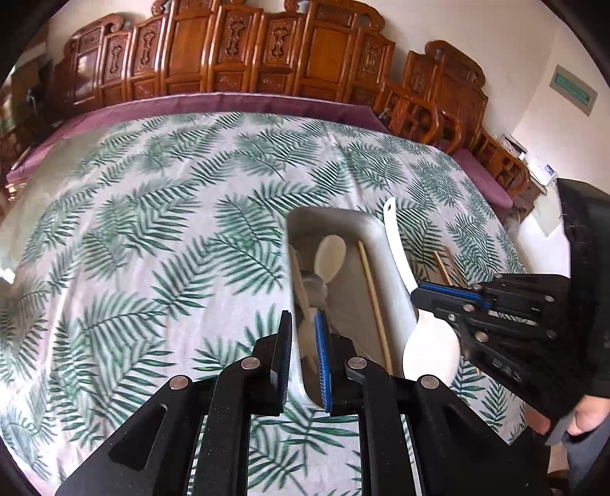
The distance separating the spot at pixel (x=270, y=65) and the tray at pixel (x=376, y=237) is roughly 1.103 m.
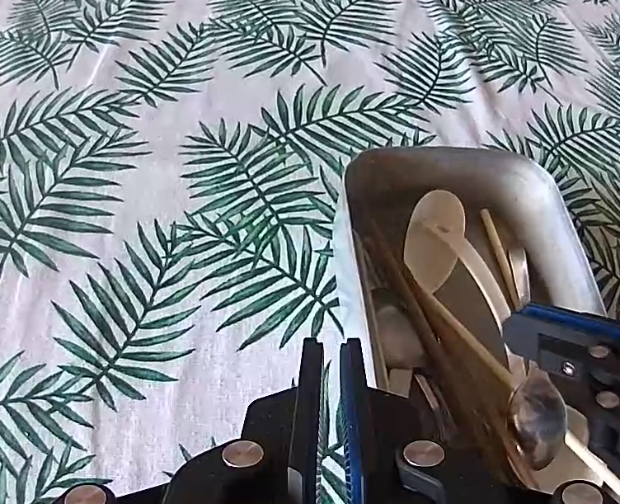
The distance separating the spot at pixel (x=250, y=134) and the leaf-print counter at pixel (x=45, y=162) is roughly 0.138 m.
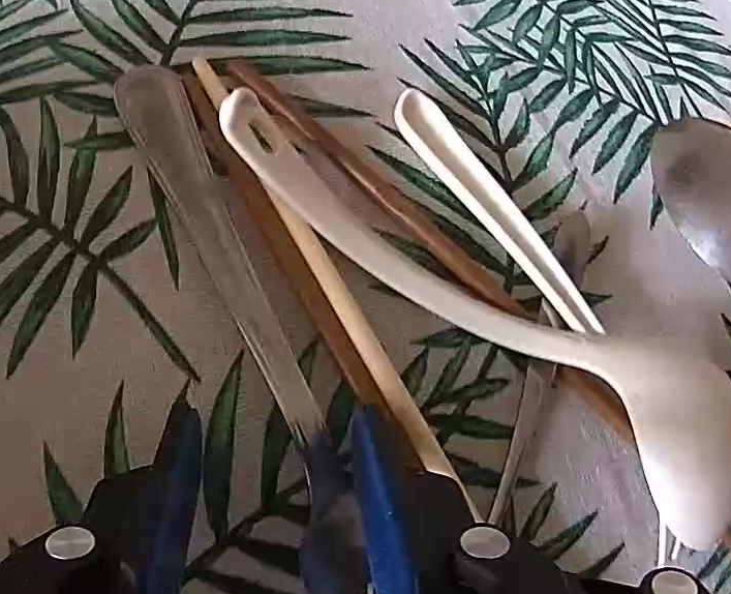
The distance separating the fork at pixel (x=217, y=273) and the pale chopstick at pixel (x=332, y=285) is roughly 0.026 m.
